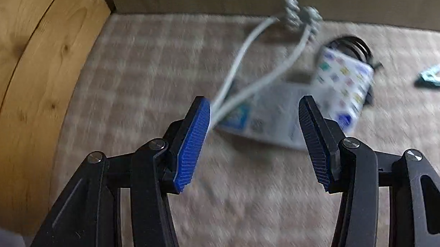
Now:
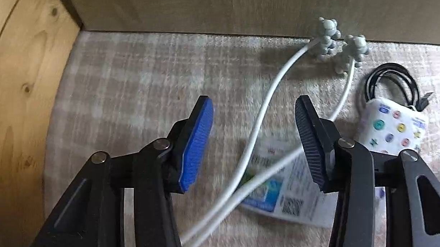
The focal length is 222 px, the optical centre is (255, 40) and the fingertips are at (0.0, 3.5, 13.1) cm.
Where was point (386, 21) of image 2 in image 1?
[340, 1]
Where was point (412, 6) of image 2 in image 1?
out of view
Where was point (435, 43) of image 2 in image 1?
[396, 24]
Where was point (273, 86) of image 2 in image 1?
[246, 43]
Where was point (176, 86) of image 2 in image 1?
[183, 46]
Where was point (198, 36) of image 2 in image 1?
[201, 15]
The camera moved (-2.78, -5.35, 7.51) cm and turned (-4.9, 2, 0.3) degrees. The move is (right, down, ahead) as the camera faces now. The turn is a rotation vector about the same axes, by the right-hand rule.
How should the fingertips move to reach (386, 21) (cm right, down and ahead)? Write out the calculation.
Match in image 1: (340, 1)
Lens distortion: too large to triangulate
Depth by eye: about 19.7 cm
Right of the camera: about 13.4 cm
Down from the camera: about -2.0 cm
From the fingertips = (right, down, depth) - fingertips = (13.4, -2.0, 19.7) - (0.0, 3.5, 13.1) = (13.4, -5.5, 6.6) cm
Would closing now pinch that exact spot? no
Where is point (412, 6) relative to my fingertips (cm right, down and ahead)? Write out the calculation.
Match in image 1: out of view, so can't triangulate
Depth by eye: about 18.1 cm
Right of the camera: about 15.9 cm
Down from the camera: about -3.4 cm
From the fingertips = (right, down, depth) - fingertips = (15.9, -3.4, 18.1) - (0.0, 3.5, 13.1) = (15.9, -6.9, 5.0) cm
Would closing now pinch that exact spot? no
